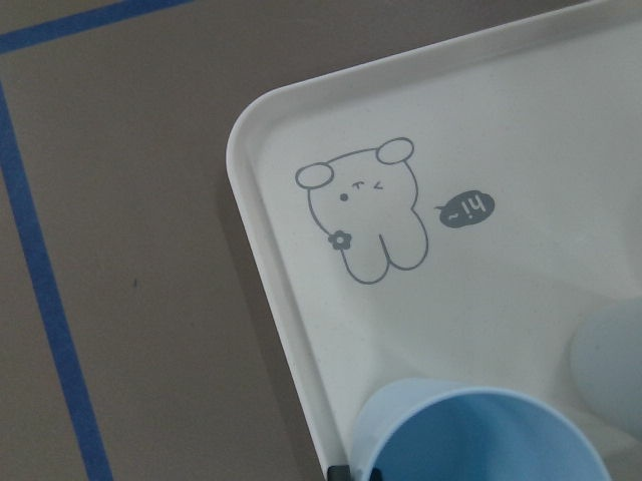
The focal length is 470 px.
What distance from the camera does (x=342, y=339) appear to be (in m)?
0.214

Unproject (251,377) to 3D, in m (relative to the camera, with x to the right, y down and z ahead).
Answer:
(-0.032, 0.061, 0.211)

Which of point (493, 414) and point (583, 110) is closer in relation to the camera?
point (493, 414)

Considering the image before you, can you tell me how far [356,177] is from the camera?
22.5 centimetres

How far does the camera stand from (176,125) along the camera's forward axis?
8.85 inches

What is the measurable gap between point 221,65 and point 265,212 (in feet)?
0.256

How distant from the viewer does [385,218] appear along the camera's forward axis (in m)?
0.223

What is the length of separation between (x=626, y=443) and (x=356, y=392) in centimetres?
12.9

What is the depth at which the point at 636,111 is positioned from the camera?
9.47 inches

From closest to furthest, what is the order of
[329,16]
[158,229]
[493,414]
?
1. [493,414]
2. [158,229]
3. [329,16]

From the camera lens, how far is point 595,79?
24.1 centimetres

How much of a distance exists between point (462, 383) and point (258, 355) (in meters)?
0.094

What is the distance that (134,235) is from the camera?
0.710 ft

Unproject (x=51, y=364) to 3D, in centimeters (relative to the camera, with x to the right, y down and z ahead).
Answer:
(-12.0, 5.4, 20.6)

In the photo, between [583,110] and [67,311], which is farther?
[583,110]

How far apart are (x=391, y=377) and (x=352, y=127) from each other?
0.120m

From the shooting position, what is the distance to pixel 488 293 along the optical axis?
22.2 cm

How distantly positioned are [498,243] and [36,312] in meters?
0.216

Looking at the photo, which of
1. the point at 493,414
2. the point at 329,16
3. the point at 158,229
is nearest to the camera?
the point at 493,414

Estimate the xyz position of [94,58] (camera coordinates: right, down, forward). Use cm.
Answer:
(-11.0, -9.0, 22.7)

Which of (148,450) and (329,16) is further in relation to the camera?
(329,16)

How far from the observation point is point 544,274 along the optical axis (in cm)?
22.5

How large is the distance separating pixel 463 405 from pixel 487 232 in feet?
0.266
